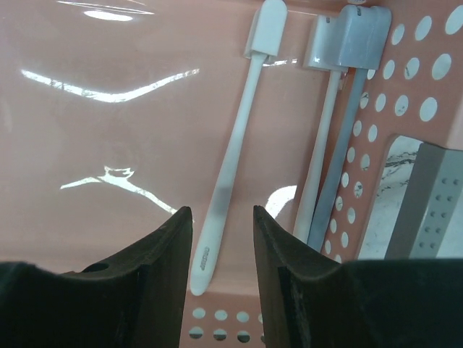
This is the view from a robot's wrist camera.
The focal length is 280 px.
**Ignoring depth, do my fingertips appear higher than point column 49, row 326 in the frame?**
yes

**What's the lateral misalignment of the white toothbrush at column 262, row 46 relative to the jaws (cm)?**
2.0 to the right

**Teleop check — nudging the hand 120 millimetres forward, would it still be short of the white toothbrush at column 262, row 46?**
no

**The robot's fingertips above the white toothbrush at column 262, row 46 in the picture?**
no

